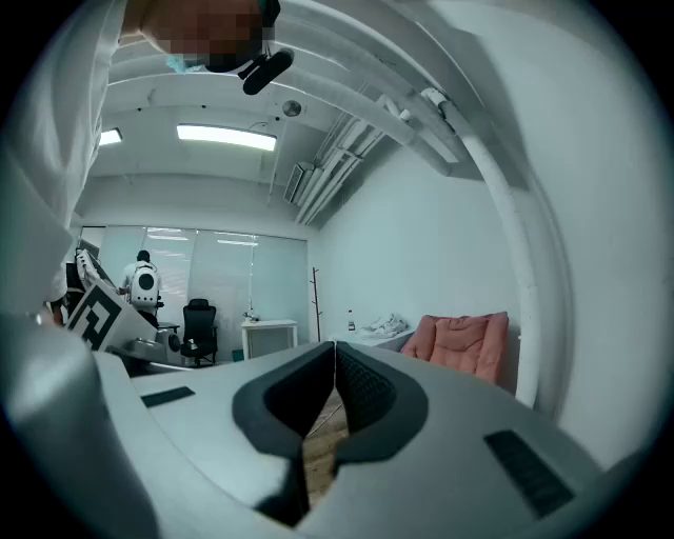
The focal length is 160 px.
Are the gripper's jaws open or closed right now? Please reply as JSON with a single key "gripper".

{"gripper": "closed"}

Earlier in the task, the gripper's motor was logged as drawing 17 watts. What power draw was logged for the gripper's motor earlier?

It was logged as drawing 17 watts.

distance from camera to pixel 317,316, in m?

2.83

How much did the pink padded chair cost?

I can't tell the chair's price from a photo.

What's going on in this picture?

A wide fisheye view looks over a gripper into a white-walled room with a pink padded seat, a black office chair, a white table and a person wearing a white backpack-like device in the background.

